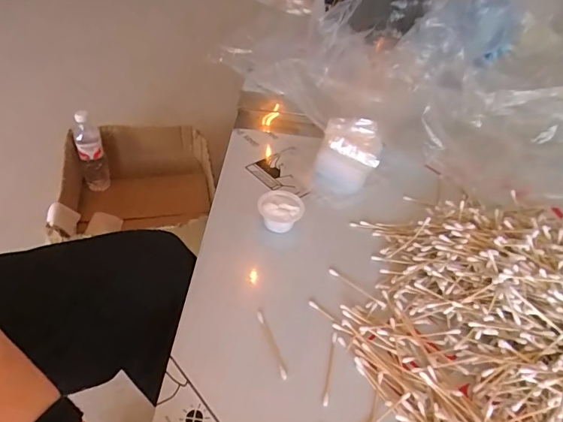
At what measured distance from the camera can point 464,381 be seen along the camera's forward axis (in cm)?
38.9

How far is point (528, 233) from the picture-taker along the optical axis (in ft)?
1.33

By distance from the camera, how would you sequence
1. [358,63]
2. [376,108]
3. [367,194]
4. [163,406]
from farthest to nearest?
1. [358,63]
2. [376,108]
3. [367,194]
4. [163,406]

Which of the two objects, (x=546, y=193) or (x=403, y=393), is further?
(x=546, y=193)

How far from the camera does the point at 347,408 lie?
1.186 ft

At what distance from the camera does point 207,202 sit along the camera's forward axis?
1306mm

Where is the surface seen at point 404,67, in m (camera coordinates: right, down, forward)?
(0.205, -0.240, 0.707)

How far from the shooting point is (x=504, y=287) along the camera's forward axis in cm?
39.3

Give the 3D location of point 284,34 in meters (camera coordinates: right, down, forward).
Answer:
(0.007, -0.385, 0.921)

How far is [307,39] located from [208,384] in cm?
65.0

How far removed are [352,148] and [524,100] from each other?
0.873 feet

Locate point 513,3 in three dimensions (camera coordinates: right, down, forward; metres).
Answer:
(0.383, -0.343, 0.696)

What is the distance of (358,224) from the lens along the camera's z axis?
0.52 m

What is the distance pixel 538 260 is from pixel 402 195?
203mm

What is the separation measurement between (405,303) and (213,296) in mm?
199

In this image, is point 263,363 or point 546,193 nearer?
point 263,363

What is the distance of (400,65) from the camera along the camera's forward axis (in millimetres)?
704

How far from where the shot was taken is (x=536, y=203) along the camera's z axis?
0.57 metres

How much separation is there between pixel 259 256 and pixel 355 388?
17.4cm

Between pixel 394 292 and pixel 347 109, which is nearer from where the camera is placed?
pixel 394 292

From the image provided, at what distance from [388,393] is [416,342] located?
0.206 ft

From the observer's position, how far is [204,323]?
405 mm

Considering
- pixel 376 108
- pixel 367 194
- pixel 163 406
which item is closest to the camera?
pixel 163 406
